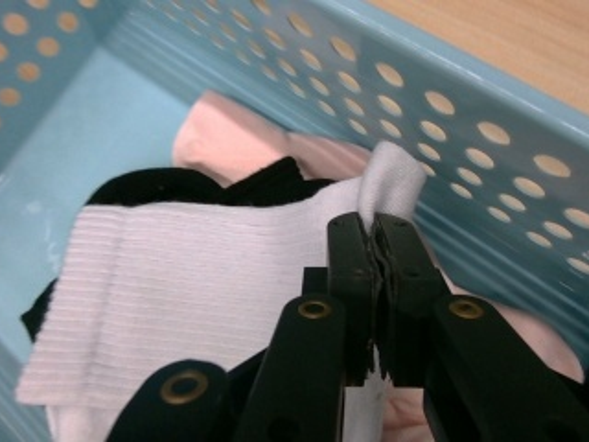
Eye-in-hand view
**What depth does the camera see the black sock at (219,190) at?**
Seen from the camera, the black sock at (219,190) lies at a depth of 160 mm.

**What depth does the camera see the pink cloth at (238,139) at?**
Seen from the camera, the pink cloth at (238,139) lies at a depth of 172 mm.

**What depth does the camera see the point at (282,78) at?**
Seen from the camera, the point at (282,78) lies at a depth of 158 mm.

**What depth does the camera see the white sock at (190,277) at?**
Seen from the camera, the white sock at (190,277) lies at a depth of 136 mm.

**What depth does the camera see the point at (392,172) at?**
Seen from the camera, the point at (392,172) lies at a depth of 114 mm.

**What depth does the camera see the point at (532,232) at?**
Seen from the camera, the point at (532,232) lies at a depth of 123 mm.

